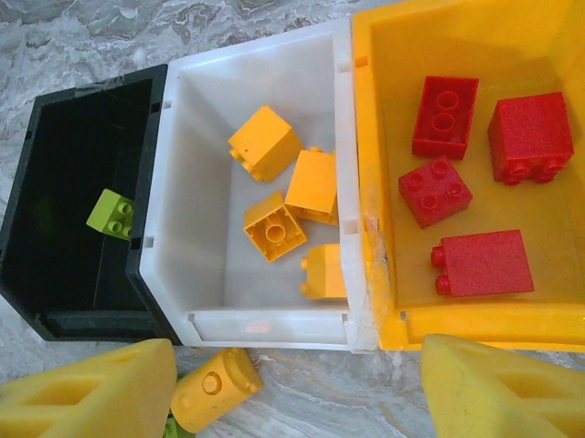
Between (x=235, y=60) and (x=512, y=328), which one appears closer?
(x=512, y=328)

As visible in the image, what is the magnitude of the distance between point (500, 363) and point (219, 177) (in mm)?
228

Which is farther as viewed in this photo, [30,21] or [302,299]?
[30,21]

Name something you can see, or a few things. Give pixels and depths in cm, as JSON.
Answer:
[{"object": "yellow bin", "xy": [366, 137], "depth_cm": 17.4}, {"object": "white bin", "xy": [196, 137], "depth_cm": 24.3}]

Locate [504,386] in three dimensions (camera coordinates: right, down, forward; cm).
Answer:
(3.8, 3.0, 6.4)

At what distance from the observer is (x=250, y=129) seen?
0.25 meters

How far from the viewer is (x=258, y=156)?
0.805ft

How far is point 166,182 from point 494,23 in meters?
0.20

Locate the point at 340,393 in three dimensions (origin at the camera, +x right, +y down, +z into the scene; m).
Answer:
(0.029, 0.107, 0.218)

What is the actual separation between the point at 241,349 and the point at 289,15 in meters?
0.28

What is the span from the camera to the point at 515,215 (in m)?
0.21

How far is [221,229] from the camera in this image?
0.26m

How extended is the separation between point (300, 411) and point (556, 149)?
8.28 inches

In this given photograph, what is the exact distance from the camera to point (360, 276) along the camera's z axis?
6.36 inches

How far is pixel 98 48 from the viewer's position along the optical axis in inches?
15.53

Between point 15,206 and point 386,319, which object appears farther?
point 15,206

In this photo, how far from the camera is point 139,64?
1.196 feet

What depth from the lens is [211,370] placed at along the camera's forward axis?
218 mm
